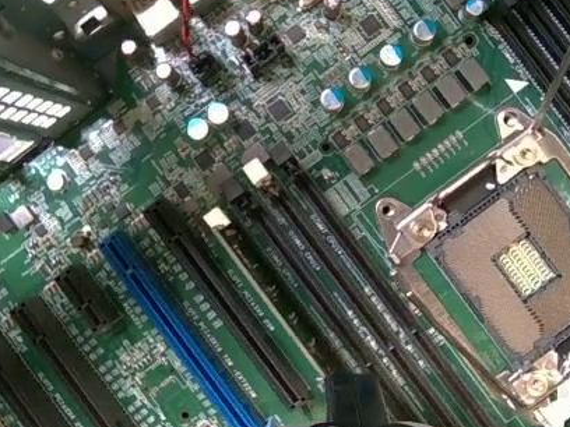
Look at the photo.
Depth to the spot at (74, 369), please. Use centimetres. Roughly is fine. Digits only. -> 21
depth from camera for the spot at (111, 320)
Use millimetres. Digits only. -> 203
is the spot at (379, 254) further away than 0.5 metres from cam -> Nope.
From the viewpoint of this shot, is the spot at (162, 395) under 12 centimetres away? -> Nope.
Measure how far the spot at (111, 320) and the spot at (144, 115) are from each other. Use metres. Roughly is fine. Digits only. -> 0.08
